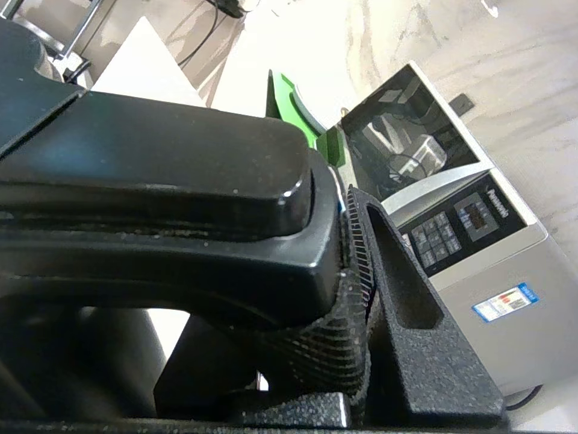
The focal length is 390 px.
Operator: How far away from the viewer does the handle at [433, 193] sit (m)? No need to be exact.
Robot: 0.49
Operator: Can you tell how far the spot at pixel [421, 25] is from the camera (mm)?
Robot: 1405
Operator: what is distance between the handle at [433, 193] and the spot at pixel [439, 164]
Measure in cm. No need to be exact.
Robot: 5
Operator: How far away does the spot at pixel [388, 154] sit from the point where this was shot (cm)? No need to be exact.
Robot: 61
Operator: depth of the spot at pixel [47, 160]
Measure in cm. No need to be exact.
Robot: 6
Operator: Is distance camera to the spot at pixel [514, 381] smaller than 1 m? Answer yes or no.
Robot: yes
